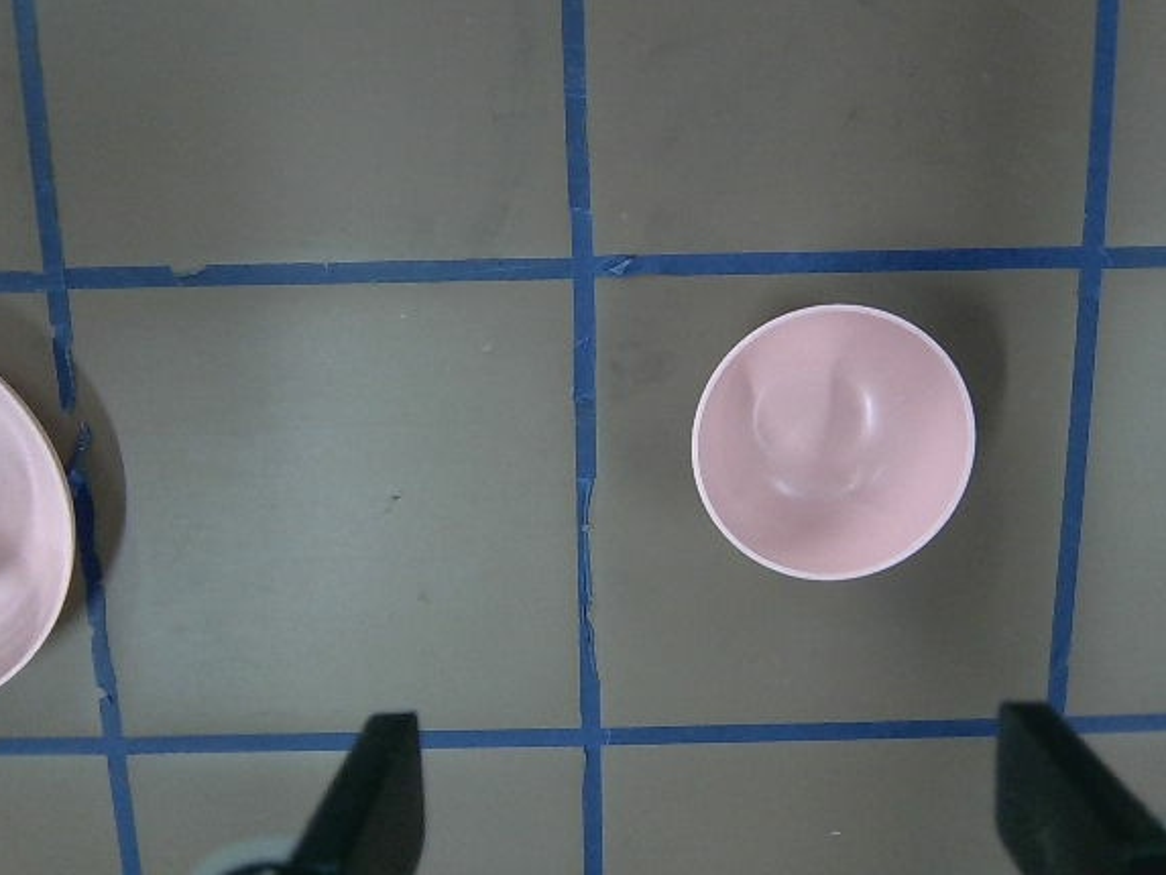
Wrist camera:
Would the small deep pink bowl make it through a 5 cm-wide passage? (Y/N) N
